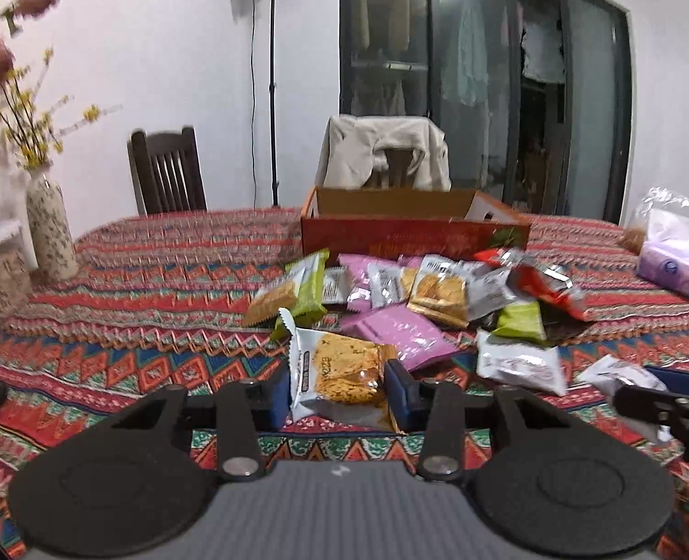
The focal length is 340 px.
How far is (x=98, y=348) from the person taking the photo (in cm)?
27.8

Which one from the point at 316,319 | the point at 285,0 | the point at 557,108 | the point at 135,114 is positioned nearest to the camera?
the point at 316,319

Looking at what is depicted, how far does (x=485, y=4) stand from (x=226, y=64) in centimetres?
175.9

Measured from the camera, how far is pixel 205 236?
23.32 inches

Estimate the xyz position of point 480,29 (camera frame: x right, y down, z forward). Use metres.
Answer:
(0.919, -1.690, 1.713)

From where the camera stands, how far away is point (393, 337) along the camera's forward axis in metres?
0.281

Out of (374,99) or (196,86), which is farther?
(374,99)

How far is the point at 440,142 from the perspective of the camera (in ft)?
4.252

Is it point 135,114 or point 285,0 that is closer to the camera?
point 135,114

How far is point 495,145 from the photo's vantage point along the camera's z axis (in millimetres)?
2065

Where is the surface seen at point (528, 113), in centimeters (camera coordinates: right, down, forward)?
(184.6, -167.1, 278.9)

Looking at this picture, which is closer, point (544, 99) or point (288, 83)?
point (288, 83)

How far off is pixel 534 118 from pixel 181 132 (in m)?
3.257

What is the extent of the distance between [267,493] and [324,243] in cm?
40.5

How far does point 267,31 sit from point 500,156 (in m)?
1.696

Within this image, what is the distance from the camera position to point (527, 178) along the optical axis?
328.1 centimetres

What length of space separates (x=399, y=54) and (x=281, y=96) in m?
0.827

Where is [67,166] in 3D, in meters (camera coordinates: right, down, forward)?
(-0.598, -0.247, 0.528)

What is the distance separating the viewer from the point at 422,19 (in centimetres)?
169.9

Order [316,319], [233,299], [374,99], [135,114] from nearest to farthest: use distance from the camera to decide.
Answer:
[316,319] → [233,299] → [135,114] → [374,99]

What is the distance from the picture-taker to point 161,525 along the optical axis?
0.126 feet

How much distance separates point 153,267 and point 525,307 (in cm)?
50.1

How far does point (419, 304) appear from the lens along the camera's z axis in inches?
12.82
